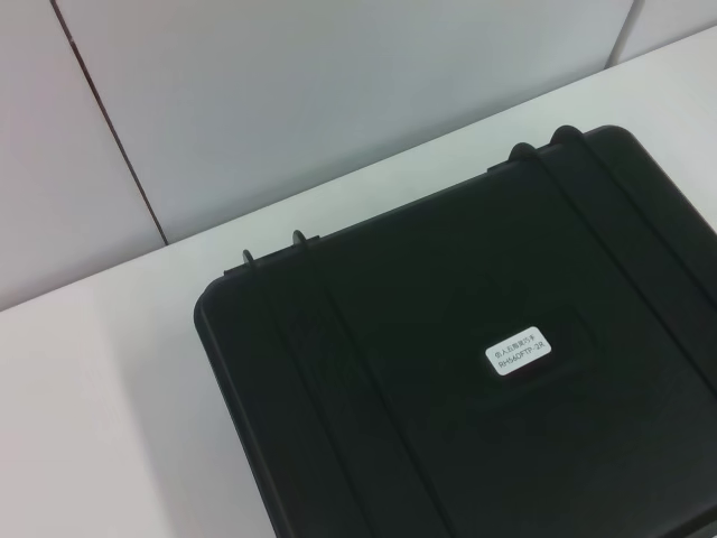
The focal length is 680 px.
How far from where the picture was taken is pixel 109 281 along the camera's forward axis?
0.326 m

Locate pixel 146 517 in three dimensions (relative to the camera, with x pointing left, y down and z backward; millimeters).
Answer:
(84, 96, -277)

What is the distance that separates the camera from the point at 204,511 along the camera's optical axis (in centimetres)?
27.9

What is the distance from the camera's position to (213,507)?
280mm

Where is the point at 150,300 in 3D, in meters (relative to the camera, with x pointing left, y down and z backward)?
(0.097, 0.011, -0.324)

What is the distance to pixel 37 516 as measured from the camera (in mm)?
278

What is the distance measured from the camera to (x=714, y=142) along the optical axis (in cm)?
37.3

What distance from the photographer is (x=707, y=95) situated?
0.385 metres

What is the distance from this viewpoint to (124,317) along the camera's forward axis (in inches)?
12.68

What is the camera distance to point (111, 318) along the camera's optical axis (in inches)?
12.68
